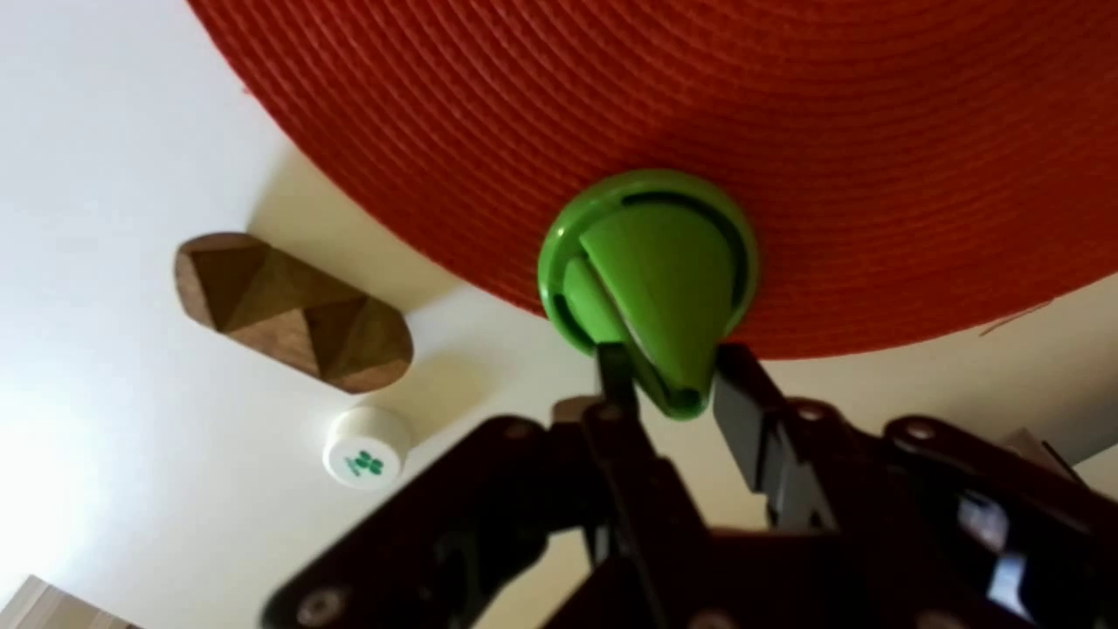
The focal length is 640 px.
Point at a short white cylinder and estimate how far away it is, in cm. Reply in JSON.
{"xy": [363, 440], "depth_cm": 23.6}
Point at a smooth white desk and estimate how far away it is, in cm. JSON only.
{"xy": [105, 176], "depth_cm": 19.5}
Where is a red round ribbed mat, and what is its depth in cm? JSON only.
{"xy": [420, 96], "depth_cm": 18.5}
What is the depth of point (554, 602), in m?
0.317
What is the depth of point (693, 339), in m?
0.163
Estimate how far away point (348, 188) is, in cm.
19.8
